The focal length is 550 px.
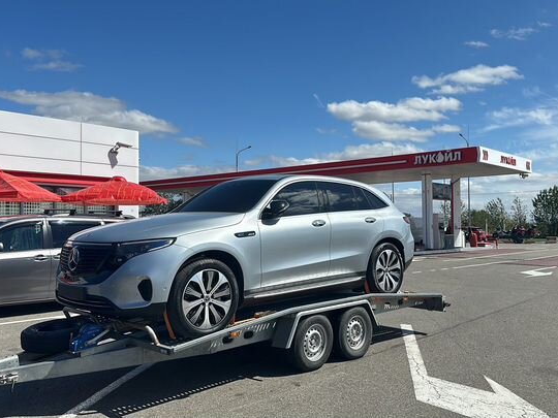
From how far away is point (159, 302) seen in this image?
477 centimetres

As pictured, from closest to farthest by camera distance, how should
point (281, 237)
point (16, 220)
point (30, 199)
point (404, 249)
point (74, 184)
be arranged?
1. point (281, 237)
2. point (404, 249)
3. point (16, 220)
4. point (30, 199)
5. point (74, 184)

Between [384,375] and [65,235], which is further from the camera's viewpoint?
[65,235]

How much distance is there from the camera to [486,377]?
577 cm

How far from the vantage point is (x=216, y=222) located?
5368 mm

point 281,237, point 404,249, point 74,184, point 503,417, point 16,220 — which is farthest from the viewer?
point 74,184

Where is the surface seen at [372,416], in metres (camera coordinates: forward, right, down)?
(4.64, 0.79, 1.76)

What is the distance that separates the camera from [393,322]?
882 cm

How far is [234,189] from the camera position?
6.45 m

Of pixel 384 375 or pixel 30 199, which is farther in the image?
pixel 30 199

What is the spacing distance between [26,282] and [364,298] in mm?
5513

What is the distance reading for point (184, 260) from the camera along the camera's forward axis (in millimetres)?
4951

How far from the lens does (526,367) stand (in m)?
6.14

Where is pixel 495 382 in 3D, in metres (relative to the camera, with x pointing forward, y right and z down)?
(5.58, 2.23, 1.79)

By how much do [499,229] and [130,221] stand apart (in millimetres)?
57299

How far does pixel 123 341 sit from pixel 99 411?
2.03 ft

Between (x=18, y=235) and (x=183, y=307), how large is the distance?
531cm

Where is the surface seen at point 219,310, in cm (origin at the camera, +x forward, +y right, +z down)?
(520, -56, 95)

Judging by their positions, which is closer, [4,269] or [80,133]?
[4,269]

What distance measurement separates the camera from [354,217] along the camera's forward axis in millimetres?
6765

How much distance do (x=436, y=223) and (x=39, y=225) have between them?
23.8m

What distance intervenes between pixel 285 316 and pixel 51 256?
5.09 m

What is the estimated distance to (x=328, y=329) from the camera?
614 cm
